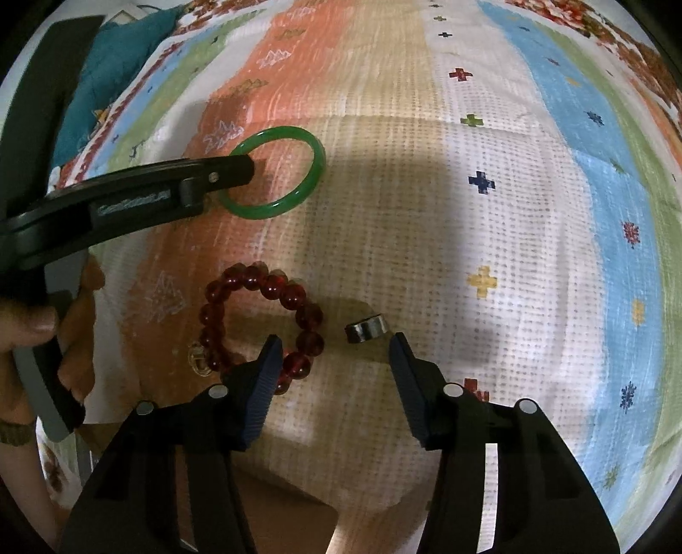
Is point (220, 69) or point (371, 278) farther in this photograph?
point (220, 69)

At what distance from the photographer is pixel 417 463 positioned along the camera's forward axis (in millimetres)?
99

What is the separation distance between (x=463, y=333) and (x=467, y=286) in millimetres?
23

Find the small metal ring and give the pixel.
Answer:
(367, 328)

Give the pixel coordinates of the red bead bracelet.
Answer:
(260, 323)

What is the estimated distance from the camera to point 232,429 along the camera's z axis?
63mm

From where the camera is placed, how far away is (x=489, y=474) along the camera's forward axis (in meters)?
0.09

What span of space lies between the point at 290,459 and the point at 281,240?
0.12 metres

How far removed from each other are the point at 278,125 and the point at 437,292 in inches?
6.29

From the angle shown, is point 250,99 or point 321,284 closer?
point 321,284

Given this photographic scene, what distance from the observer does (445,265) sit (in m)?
0.12

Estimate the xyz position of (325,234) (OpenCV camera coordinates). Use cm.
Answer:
(-0.7, -2.4, 13.8)

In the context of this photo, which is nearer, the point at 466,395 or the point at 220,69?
the point at 466,395

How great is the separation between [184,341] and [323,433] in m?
0.10

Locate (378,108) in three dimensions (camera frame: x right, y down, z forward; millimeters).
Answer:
(27, -120, 155)

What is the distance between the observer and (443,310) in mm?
117

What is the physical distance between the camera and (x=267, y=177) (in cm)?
15.5

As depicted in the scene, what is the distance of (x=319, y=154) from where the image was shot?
0.496 ft

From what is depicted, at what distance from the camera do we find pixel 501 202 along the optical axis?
0.401 ft
